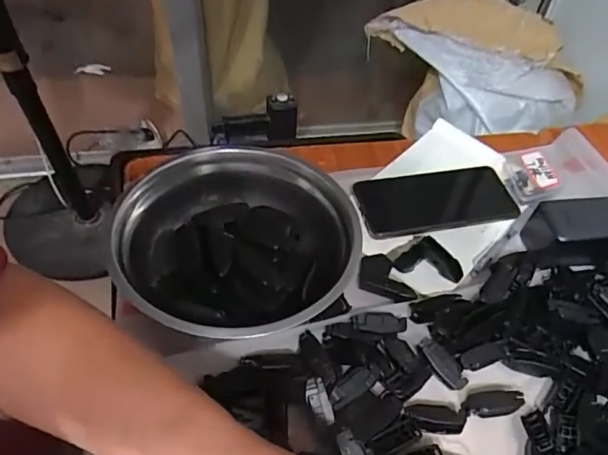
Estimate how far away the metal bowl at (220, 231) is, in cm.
43.3
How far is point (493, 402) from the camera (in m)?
0.40
